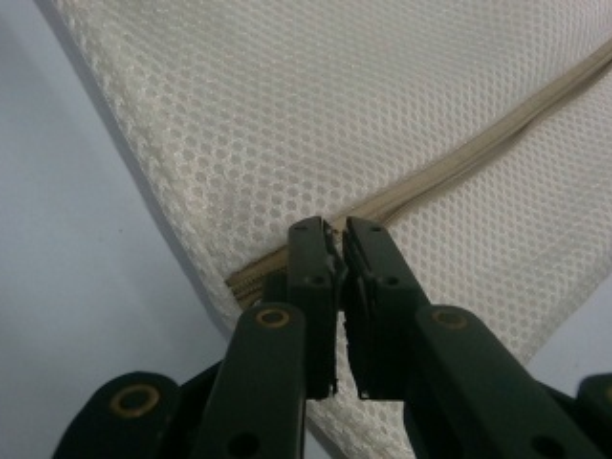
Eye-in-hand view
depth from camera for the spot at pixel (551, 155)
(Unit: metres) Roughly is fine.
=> approx. 0.17 metres
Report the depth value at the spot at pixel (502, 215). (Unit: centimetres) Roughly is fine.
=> approx. 15 centimetres
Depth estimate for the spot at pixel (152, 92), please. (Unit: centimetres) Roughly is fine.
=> approx. 10 centimetres
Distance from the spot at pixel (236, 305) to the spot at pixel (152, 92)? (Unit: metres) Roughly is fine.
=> approx. 0.06 metres
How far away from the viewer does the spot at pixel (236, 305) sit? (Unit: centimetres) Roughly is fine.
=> approx. 9 centimetres
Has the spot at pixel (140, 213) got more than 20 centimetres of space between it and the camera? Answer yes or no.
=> no
